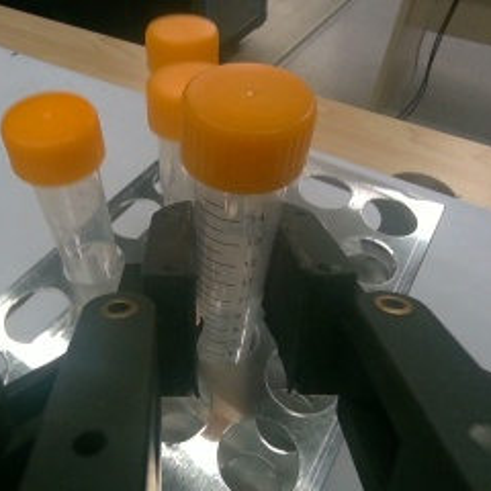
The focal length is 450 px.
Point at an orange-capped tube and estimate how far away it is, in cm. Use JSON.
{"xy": [50, 127], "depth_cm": 9.3}
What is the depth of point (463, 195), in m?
0.300
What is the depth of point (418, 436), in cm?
5.2
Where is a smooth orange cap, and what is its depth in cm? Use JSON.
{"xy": [181, 35], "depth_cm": 12.1}
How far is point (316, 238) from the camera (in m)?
0.083
